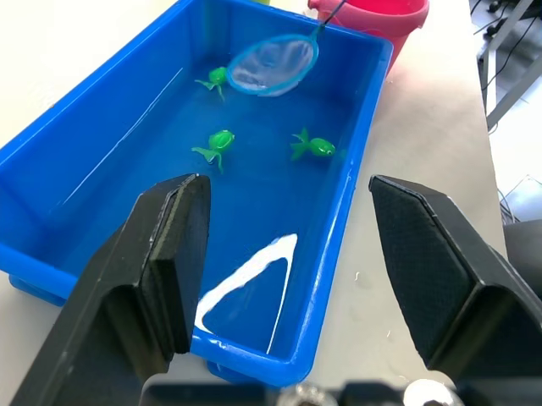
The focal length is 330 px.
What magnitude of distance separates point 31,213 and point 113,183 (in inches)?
2.11

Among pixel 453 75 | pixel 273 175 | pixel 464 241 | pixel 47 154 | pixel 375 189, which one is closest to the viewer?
pixel 464 241

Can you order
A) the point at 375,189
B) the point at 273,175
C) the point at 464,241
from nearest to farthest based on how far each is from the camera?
the point at 464,241
the point at 375,189
the point at 273,175

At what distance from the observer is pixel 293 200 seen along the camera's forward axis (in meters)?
0.235

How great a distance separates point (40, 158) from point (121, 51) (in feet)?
0.309

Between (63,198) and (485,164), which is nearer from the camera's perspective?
(63,198)

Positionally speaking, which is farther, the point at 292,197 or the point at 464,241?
the point at 292,197

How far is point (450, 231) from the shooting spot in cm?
6.2

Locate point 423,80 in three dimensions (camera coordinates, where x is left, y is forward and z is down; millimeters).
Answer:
(-185, 395, -144)

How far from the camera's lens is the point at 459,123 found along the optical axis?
0.352 m

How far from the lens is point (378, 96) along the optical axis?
0.768 ft

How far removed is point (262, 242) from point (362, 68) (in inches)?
6.83

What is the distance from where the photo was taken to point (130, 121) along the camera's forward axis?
0.797 ft

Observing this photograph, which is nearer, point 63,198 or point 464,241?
point 464,241

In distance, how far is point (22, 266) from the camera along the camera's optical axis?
0.443 feet

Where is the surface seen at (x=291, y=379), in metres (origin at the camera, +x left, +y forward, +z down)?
(-0.008, 0.123, 0.066)

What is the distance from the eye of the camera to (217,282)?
196mm

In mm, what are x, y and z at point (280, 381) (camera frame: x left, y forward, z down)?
(-4, 122, 67)

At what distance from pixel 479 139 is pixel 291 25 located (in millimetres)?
226

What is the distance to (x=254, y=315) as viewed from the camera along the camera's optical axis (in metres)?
0.188

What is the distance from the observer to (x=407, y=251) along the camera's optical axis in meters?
0.074

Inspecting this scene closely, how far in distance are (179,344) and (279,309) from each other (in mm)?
132

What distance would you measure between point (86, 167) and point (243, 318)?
137 millimetres
